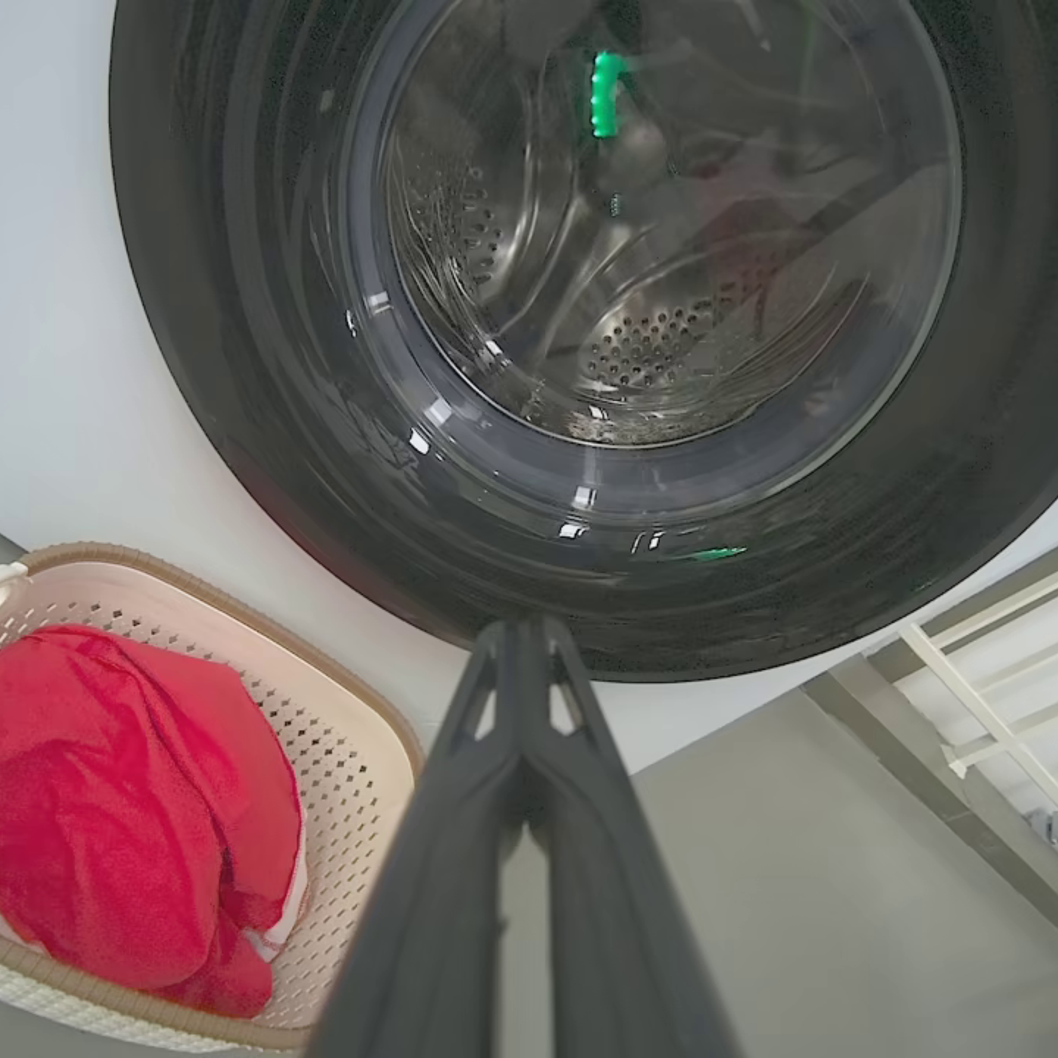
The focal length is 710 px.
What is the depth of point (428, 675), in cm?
51.5
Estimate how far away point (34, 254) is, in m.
0.367
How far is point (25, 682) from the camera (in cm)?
34.9
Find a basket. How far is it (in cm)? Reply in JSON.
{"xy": [97, 585], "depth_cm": 41.7}
